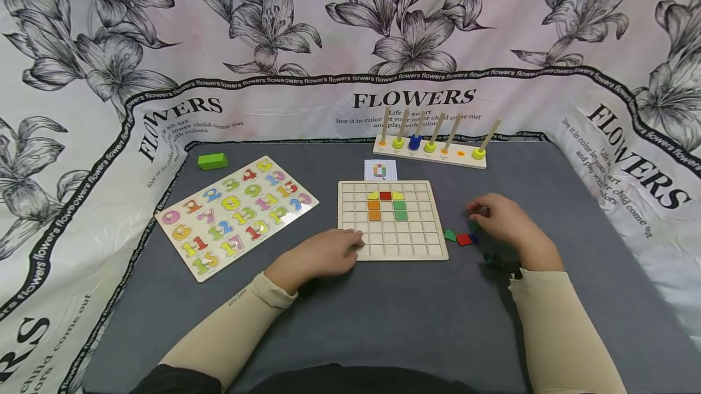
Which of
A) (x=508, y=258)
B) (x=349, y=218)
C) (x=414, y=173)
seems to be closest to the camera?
(x=508, y=258)

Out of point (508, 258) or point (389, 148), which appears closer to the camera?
point (508, 258)

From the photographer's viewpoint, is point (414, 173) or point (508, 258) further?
point (414, 173)

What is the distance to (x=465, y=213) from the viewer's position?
584 millimetres

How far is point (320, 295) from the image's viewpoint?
50.1 cm

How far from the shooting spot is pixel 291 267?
0.40 meters

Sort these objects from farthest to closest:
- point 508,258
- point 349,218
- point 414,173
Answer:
point 414,173
point 349,218
point 508,258

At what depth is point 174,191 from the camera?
0.65 metres

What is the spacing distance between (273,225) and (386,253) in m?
0.25

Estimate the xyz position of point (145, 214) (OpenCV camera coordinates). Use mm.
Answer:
(-419, 39, 557)

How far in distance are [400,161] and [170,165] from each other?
0.56 m

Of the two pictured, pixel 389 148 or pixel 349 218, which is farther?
pixel 389 148

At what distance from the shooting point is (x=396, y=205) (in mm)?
610

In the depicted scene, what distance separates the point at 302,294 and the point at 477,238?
0.38 meters

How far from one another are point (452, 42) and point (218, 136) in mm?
622

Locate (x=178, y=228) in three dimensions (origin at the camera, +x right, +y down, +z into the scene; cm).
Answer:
(-36.3, 7.5, 57.8)

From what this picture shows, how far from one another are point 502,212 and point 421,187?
194mm

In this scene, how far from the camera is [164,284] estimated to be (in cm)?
50.8

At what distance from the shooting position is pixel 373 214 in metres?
0.60

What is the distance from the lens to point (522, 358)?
0.43 meters

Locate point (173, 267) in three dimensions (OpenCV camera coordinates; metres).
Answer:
(-0.339, 0.153, 0.526)

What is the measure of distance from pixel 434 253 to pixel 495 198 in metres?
0.17

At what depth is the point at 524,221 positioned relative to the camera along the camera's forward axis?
468 millimetres
